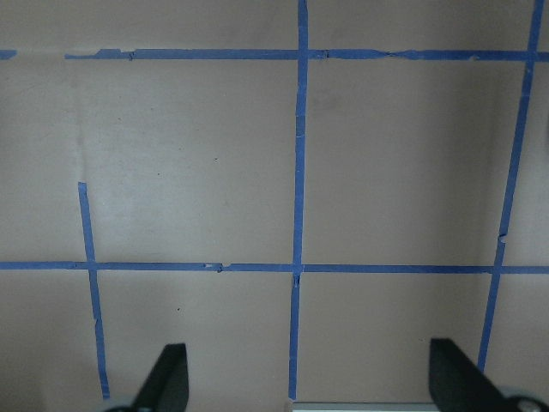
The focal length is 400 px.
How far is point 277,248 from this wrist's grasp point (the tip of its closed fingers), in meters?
0.310

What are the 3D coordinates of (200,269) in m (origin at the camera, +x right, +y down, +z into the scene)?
(-0.091, 0.075, 0.478)

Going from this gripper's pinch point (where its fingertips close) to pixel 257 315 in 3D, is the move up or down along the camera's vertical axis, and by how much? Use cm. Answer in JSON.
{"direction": "down", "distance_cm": 7.7}

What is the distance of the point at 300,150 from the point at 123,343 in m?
0.330

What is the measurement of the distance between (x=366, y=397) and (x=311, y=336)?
0.117m

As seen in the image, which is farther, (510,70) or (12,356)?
(12,356)

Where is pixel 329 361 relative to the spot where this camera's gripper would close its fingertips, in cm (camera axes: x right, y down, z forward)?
(5.6, 14.1, 34.8)

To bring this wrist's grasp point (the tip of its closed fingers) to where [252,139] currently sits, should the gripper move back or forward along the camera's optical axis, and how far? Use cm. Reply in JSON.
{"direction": "forward", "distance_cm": 27.8}

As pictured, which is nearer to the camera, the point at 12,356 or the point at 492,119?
the point at 492,119

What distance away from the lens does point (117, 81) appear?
425 mm

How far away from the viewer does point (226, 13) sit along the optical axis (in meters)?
0.407

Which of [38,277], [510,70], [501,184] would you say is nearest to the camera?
[510,70]

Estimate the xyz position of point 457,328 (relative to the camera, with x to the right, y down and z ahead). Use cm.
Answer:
(22.5, 15.2, 49.4)

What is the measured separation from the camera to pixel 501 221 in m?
0.459

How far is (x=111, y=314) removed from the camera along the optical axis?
0.495 m

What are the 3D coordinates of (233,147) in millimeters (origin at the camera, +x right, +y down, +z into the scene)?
(-47, -65, 441)

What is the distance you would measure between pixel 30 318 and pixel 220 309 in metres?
0.240

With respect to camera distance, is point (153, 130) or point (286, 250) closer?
point (153, 130)

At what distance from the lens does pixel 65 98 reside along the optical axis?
429mm

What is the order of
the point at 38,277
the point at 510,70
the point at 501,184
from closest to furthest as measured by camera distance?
the point at 510,70
the point at 501,184
the point at 38,277

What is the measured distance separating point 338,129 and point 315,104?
3.7cm

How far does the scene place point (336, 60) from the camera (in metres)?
0.416

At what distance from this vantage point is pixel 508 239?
1.523 feet

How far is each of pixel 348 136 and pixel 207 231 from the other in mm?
194

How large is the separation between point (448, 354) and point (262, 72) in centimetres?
35.3

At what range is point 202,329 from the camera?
0.499m

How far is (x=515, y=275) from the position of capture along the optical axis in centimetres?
47.5
